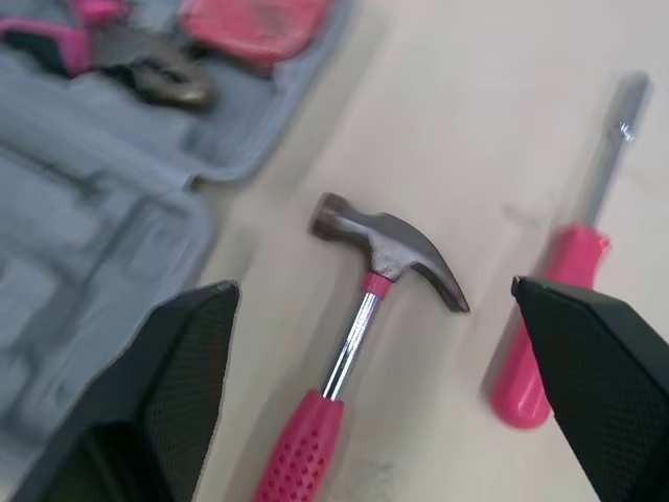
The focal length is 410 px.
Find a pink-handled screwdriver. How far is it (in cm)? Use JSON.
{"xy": [518, 400], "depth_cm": 15.2}
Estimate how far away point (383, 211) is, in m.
0.177
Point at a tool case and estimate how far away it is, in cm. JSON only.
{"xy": [106, 229], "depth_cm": 16.1}
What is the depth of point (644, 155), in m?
0.185
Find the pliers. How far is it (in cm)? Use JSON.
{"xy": [106, 44], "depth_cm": 17.1}
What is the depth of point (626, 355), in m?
0.063
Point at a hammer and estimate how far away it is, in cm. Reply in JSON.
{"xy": [393, 248], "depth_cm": 16.8}
